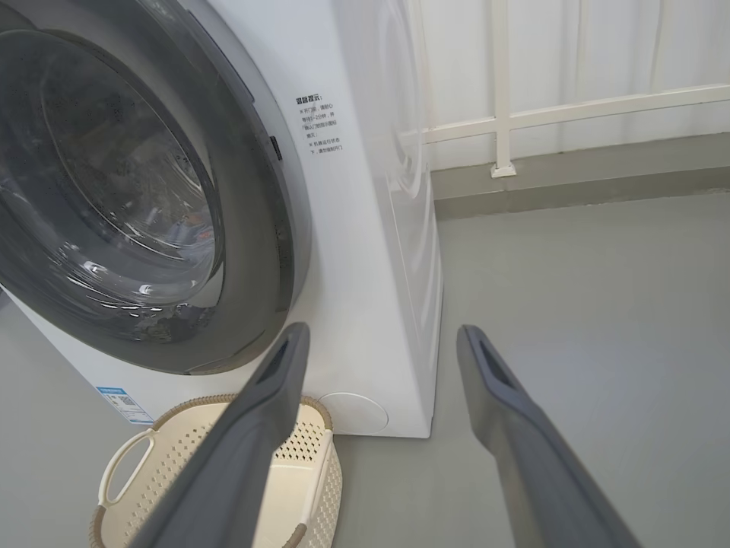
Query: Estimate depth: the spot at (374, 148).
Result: 337 millimetres.
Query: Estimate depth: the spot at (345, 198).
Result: 343 millimetres.
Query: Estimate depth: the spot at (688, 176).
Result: 970 millimetres.
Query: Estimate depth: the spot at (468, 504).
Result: 474 millimetres.
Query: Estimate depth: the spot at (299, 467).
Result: 581 millimetres.
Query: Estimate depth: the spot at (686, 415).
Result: 498 millimetres.
